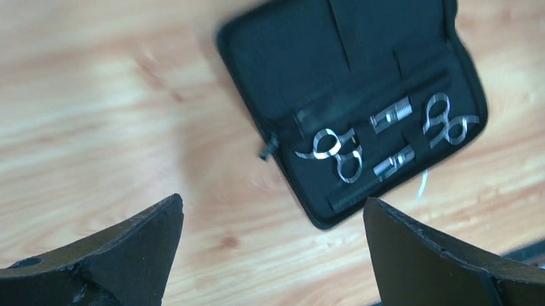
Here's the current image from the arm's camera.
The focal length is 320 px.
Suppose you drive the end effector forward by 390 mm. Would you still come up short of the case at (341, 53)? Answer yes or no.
no

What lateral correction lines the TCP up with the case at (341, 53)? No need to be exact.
right 0.06 m

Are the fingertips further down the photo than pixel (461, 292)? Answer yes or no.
no

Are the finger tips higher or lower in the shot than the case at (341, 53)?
lower

